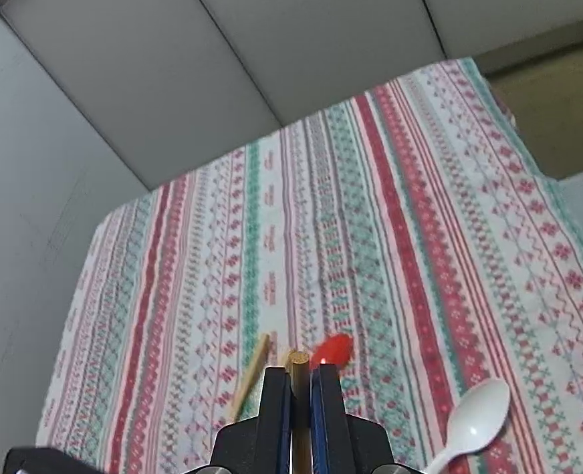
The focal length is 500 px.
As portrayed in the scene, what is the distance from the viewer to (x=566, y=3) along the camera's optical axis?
2.799 feet

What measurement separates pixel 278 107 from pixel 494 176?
71.7cm

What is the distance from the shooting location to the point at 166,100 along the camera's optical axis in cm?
105.2

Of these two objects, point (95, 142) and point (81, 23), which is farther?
point (95, 142)

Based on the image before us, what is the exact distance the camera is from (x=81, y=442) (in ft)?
1.49

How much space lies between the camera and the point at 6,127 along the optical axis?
0.83m

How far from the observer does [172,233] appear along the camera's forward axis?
623mm

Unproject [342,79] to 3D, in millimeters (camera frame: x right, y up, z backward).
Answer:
(107, 334, -1016)

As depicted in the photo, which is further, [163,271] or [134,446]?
[163,271]

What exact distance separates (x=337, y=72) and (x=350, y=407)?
31.94 inches

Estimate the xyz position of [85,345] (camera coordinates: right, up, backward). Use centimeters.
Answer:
(-25.3, -13.2, -56.3)

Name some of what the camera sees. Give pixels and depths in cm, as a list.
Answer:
- chopstick (298, 379): 9.5 cm
- tablecloth (272, 198): 56.7 cm

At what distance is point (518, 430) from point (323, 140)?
0.41 m

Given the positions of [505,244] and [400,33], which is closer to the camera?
[505,244]

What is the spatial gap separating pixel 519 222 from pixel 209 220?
36.2 centimetres

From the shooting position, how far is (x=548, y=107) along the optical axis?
879mm

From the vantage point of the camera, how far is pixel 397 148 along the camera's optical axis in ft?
1.69

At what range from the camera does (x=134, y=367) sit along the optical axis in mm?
497
